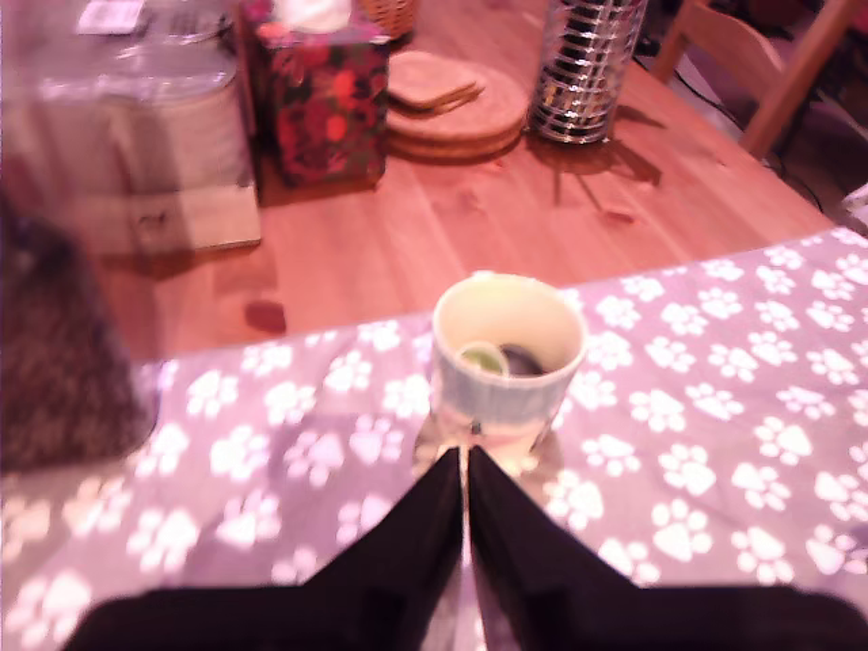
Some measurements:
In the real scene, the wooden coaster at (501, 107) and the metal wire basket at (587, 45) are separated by 100mm, point to point.
